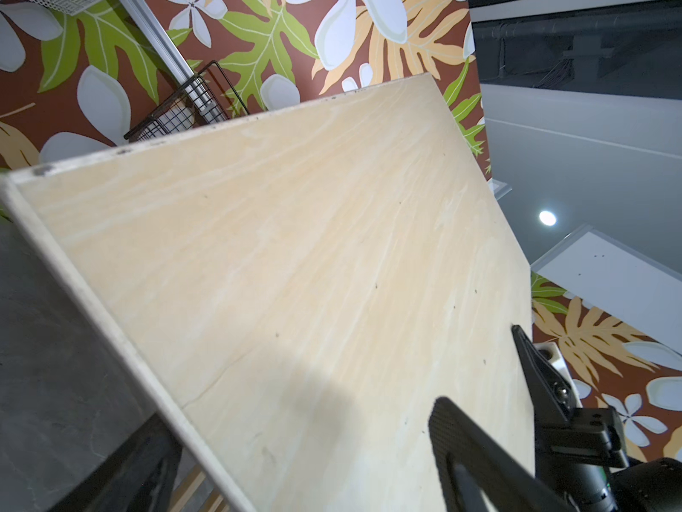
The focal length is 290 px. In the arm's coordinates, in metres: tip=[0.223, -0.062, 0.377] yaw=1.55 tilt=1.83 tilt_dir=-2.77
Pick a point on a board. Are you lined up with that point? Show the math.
Board: pixel (288, 257)
Going straight down, the gripper lands at: (301, 420)
Error right in the picture: about -0.044 m
Error up in the picture: about 0.020 m
Picture right, in the arm's axes = (cos(yaw), sin(yaw)) = (cos(1.55), sin(1.55)) = (0.021, 1.000)
Picture up, in the arm's axes = (-sin(yaw), cos(yaw)) = (-1.000, 0.021)
Move = error right * picture right + error up * picture up = -0.044 * (0.021, 1.000) + 0.020 * (-1.000, 0.021) = (-0.021, -0.044) m
New position = tip + move = (0.223, -0.062) + (-0.021, -0.044) = (0.202, -0.106) m
Length of the move = sqrt((-0.021)^2 + (-0.044)^2) = 0.049 m
Lined up (within 0.02 m)? 0.049 >= 0.02, so no
